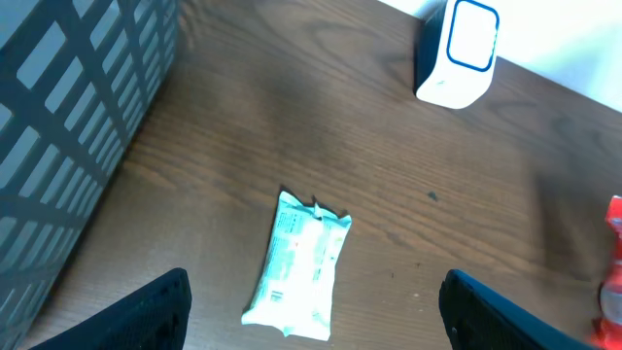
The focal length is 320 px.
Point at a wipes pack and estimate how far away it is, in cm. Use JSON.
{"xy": [293, 299], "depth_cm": 30.2}
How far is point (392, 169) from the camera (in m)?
0.405
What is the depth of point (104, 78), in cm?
17.0
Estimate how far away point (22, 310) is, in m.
0.198
